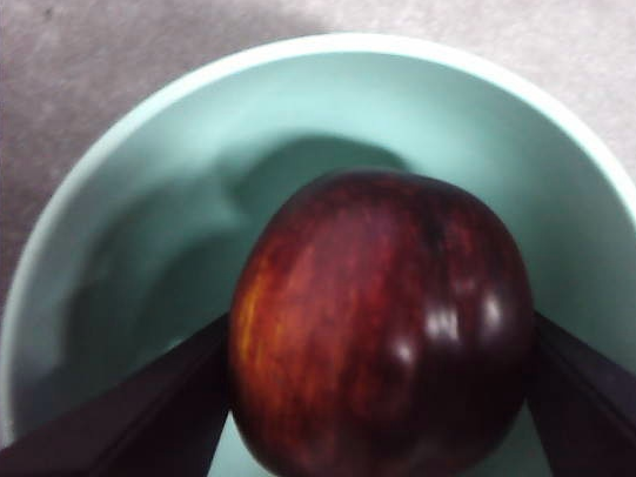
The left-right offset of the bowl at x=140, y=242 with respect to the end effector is 2.1 in left.
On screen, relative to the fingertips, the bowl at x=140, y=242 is higher.
